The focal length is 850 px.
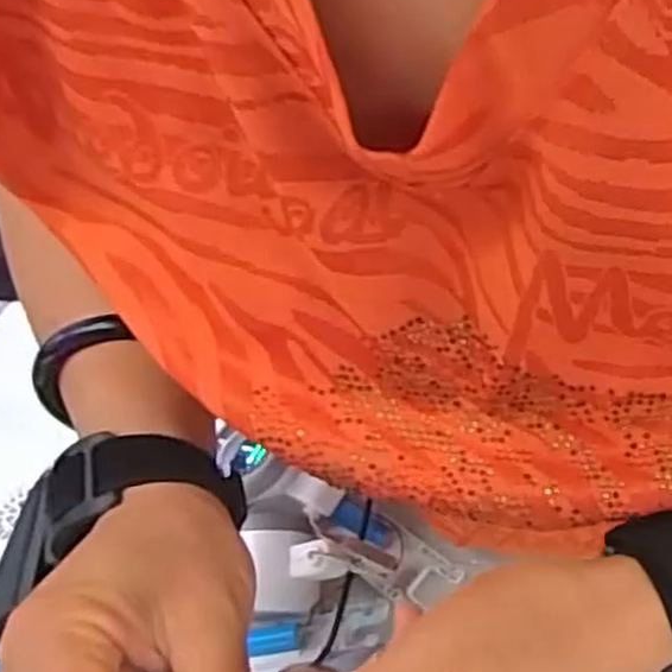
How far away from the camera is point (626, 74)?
0.531 feet

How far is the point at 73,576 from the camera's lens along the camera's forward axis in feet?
0.850

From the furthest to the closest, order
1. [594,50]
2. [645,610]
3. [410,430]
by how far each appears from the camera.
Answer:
[410,430] > [645,610] > [594,50]

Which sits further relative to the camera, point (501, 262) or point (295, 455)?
point (295, 455)

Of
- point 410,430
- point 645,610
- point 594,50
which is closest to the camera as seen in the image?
point 594,50

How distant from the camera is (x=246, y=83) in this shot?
0.216m

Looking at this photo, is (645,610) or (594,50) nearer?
(594,50)

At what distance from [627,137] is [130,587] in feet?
0.596

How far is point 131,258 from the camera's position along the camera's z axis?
0.285 metres

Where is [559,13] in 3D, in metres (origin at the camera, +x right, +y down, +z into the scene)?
(0.043, -0.059, 0.165)

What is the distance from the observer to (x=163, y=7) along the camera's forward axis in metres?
0.227

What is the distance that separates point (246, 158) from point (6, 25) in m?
0.064

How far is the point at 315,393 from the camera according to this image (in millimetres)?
274

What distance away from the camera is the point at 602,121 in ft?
0.563

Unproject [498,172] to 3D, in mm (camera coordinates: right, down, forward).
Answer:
(40, -38, 209)

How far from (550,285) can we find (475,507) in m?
0.078

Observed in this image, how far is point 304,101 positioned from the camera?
0.218 m

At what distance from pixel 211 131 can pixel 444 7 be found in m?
0.076

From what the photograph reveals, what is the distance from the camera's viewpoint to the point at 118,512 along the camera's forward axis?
293 millimetres

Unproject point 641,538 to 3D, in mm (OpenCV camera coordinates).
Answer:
(88, 58, 231)

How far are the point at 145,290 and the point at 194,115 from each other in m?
0.062

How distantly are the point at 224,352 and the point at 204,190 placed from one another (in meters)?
0.051

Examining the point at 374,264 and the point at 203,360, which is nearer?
the point at 374,264
